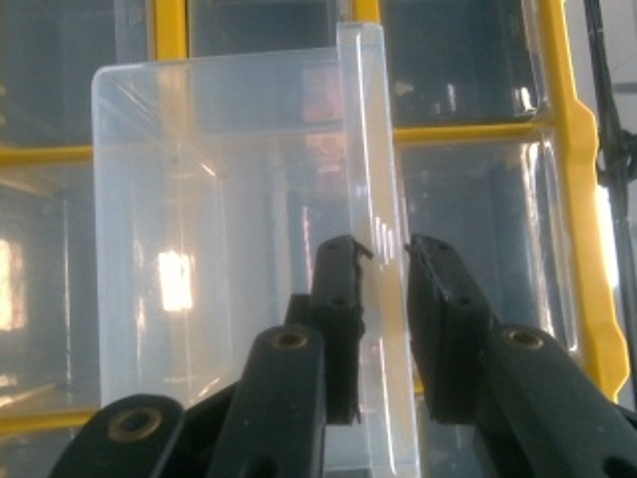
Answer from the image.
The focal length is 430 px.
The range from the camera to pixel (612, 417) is 51 mm.
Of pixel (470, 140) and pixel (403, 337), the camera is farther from pixel (470, 140).
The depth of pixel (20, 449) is 197 mm.
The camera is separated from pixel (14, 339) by 203 mm.
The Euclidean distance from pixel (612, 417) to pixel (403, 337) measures 41 mm.
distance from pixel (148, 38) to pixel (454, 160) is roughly 158 mm
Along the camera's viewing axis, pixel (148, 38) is 208 mm out.
